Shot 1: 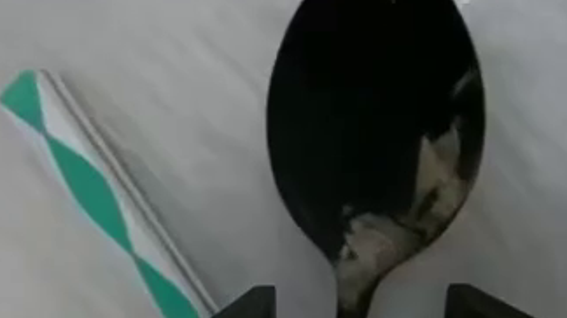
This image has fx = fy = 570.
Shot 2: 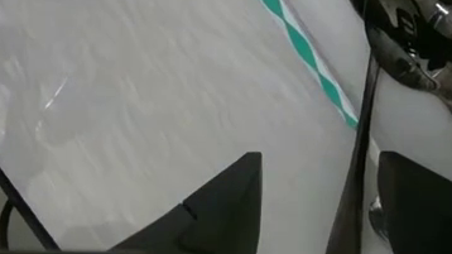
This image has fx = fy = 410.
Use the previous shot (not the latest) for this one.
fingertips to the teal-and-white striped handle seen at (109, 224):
5.3 centimetres left, 1.0 centimetres up, 1.7 centimetres forward
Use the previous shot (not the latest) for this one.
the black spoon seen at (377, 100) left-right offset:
0.2 centimetres right
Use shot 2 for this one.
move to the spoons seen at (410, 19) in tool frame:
4.2 centimetres right, 2.7 centimetres up, 6.9 centimetres forward
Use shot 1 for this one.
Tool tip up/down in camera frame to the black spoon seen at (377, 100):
up
